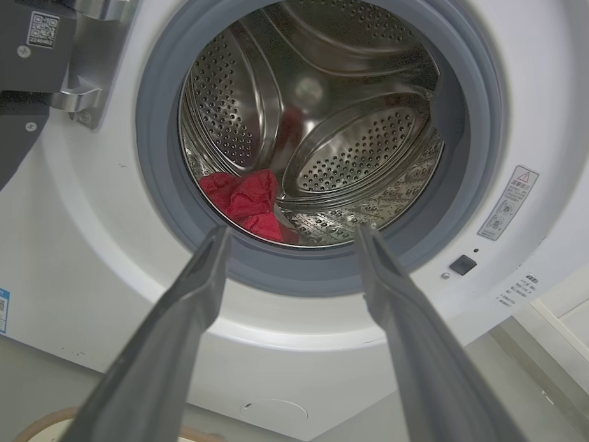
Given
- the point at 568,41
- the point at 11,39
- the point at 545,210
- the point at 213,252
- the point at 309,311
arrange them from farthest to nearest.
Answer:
the point at 309,311, the point at 545,210, the point at 568,41, the point at 11,39, the point at 213,252

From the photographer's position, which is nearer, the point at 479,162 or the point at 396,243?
the point at 479,162

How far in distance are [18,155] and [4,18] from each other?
10.5 centimetres

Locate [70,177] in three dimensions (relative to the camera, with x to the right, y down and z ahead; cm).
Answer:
(-22.6, -4.4, 31.7)

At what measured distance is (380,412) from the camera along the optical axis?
0.770 meters

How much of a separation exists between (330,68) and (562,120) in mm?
431

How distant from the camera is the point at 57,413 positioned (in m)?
0.330

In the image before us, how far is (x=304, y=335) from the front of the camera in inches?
17.19

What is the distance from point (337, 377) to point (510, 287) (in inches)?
10.34

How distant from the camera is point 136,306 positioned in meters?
0.394

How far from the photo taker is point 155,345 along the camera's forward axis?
2.75 inches

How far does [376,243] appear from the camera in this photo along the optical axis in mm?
97

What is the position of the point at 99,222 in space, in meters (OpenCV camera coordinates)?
(-0.215, 0.001, 0.348)

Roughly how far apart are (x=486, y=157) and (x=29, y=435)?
0.520m

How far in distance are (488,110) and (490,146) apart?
0.037m

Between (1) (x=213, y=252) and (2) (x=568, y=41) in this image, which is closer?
(1) (x=213, y=252)

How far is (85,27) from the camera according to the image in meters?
0.241

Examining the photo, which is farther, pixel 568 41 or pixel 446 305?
pixel 446 305

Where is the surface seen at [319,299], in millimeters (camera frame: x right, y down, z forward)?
(31, 101, 407)

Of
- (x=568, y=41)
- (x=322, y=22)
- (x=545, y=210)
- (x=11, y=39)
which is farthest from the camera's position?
(x=322, y=22)

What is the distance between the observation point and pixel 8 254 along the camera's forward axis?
359 mm

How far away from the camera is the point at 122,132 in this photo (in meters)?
0.297

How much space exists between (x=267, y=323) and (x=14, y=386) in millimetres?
375
